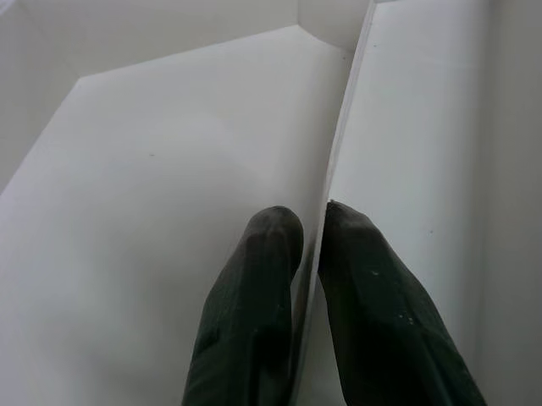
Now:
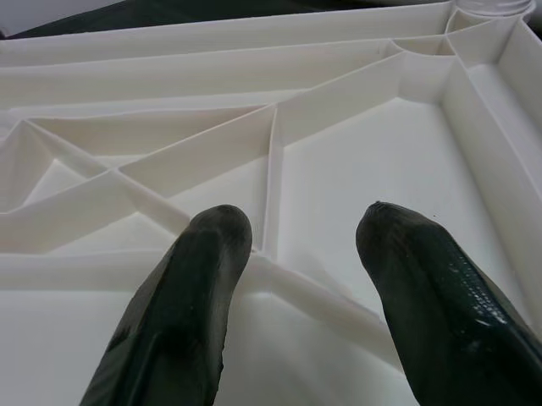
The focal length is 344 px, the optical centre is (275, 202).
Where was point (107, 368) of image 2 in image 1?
on the gripper
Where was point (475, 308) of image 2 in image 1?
on the gripper
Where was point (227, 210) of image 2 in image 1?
on the gripper
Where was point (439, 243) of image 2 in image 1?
on the gripper
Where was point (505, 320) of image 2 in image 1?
on the gripper
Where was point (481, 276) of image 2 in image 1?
on the gripper
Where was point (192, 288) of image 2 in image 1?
on the gripper
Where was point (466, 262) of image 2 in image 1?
on the gripper
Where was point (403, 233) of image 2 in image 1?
on the gripper
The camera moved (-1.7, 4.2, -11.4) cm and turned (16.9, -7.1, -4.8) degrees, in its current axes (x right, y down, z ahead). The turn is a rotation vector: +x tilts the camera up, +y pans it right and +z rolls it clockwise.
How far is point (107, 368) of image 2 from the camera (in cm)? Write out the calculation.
Same point in image 1: it moves with the camera, so can't triangulate
Depth ≈ 5.6 cm
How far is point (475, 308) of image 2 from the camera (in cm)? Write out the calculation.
Same point in image 1: it moves with the camera, so can't triangulate
Depth ≈ 5.7 cm
